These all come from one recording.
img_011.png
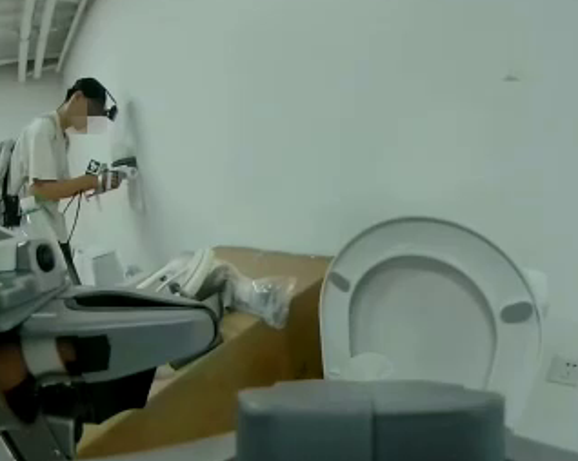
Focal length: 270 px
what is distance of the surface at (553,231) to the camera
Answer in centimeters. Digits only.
34.6
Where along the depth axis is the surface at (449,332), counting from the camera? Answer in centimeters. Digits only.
31.8
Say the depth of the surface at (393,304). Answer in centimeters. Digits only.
37.8
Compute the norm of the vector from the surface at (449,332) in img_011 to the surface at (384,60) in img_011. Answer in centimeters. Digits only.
53.5
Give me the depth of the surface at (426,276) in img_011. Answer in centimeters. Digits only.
33.6
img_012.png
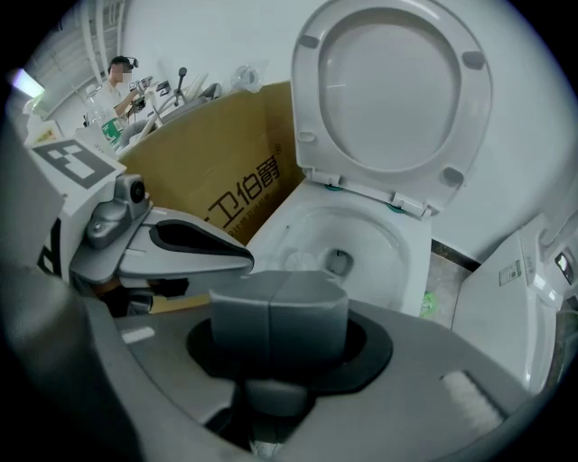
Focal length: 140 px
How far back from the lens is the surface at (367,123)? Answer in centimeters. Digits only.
19.7
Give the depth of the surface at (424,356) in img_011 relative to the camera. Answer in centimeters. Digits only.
34.9
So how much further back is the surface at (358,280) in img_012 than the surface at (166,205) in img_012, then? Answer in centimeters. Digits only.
15.1
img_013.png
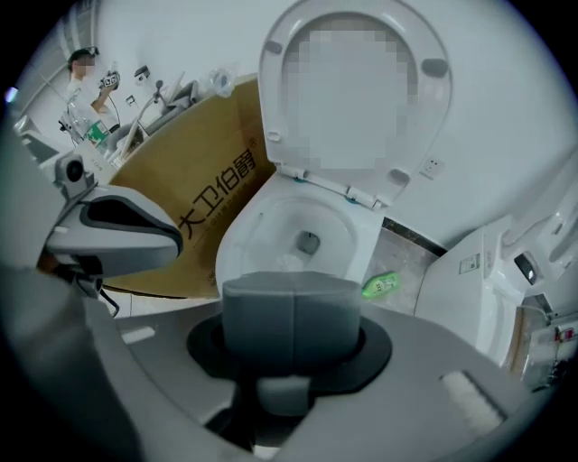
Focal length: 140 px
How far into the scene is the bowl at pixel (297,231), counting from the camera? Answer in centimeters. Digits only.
51.7
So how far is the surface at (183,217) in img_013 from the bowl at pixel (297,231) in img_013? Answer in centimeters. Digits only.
37.8
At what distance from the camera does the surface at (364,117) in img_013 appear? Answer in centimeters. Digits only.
19.0
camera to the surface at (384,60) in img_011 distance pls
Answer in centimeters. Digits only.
51.3
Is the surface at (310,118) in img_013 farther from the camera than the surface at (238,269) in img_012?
Yes
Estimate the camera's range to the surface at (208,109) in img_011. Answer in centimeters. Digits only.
94.8
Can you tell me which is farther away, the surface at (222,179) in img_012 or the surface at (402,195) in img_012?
surface at (222,179) in img_012
